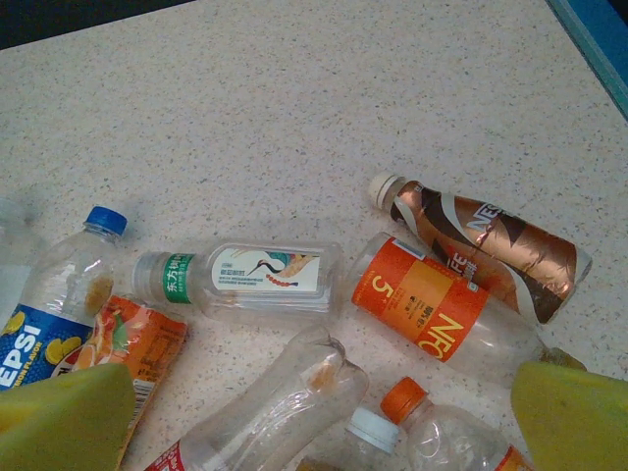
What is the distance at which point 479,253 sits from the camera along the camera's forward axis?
0.860ft

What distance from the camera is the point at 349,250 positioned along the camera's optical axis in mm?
329

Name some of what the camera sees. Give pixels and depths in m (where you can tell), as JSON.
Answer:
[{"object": "bronze-wrapped bottle", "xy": [491, 240], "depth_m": 0.258}, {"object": "orange-labelled bottle", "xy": [432, 306], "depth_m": 0.245}, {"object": "green-capped clear bottle", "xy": [245, 277]}]

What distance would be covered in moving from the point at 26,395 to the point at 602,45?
1.767 ft

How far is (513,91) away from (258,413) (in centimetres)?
36.7

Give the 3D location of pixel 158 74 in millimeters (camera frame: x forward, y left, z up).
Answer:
(449, 185, 195)

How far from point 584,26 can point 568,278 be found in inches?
13.23

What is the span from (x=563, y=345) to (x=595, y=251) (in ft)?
0.271

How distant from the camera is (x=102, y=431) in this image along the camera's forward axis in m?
0.081

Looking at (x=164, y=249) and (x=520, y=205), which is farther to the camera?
(x=164, y=249)

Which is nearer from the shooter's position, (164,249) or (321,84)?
(164,249)

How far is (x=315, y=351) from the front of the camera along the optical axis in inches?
10.05

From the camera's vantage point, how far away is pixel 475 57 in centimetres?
39.6

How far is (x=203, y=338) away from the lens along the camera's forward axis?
316 millimetres

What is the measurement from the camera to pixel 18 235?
346 millimetres

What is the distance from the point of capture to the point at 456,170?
13.65 inches

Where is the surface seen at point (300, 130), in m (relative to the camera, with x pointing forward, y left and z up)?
(0.387, 0.015, 0.109)

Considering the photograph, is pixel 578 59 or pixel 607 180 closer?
pixel 607 180
